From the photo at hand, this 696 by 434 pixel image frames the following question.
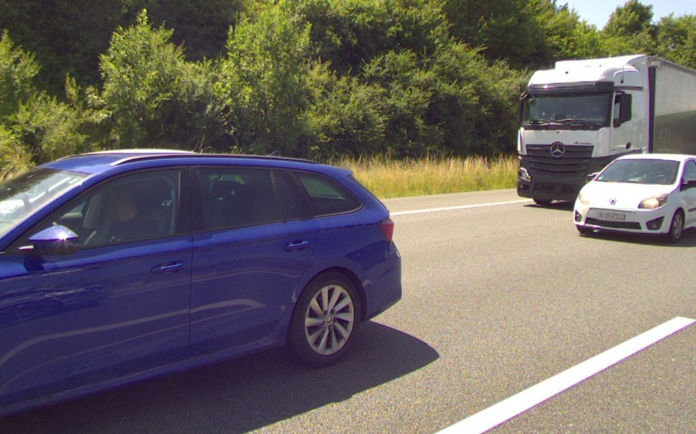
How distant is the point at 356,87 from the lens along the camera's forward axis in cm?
2573

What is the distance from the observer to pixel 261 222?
3982 mm

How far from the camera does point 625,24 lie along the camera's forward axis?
195 ft

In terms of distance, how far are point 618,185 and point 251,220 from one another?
917 centimetres

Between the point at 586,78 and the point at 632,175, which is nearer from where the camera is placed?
the point at 632,175

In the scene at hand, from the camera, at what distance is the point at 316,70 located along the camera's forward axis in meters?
24.7

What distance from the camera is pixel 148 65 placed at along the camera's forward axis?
20100 millimetres

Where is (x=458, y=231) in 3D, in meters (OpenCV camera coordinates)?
(2.01, 0.23, 11.68)

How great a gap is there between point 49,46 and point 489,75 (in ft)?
67.9

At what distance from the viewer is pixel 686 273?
8.18 m

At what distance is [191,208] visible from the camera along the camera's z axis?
3644mm

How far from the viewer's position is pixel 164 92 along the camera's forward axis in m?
19.5

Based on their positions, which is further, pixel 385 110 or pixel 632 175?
pixel 385 110

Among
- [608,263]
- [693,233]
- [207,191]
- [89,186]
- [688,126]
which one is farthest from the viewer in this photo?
[688,126]

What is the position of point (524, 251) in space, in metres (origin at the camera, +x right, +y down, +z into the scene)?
(2.60, 0.47, 9.60)

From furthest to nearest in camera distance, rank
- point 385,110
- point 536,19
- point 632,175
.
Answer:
1. point 536,19
2. point 385,110
3. point 632,175

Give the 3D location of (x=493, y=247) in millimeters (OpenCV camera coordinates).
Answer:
(2174, 432, 9727)

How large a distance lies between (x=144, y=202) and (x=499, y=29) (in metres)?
35.6

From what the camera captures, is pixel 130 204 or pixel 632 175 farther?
pixel 632 175

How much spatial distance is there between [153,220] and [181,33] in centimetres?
2570

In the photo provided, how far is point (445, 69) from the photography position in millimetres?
29354

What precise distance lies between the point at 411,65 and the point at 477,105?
4.03 meters

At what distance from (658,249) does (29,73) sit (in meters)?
16.5
